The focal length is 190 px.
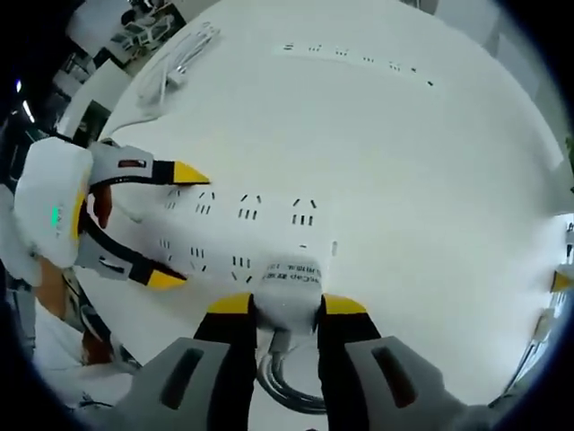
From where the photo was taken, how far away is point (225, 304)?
0.088 metres

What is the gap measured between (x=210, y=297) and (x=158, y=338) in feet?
0.441

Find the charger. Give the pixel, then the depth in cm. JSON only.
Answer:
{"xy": [288, 285], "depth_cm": 9.6}

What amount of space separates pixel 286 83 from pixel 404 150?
0.164 m

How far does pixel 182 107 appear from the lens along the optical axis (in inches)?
8.90

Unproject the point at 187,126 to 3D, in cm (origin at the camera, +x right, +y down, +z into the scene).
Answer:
(-13.6, -12.2, 21.6)

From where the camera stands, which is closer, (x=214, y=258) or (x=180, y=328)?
(x=214, y=258)

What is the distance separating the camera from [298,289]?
93mm

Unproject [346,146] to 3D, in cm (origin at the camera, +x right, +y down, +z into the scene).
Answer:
(6.0, -6.9, 17.6)

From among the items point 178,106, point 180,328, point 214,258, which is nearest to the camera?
point 214,258

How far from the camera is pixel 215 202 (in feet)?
0.534

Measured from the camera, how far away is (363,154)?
17.3 centimetres

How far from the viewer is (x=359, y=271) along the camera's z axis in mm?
158

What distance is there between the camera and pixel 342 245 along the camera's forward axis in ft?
0.538

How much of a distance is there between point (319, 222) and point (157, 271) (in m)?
0.153

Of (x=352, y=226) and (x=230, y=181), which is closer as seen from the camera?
(x=352, y=226)

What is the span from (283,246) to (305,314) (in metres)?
0.063

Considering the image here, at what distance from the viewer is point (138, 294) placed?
19.4 cm
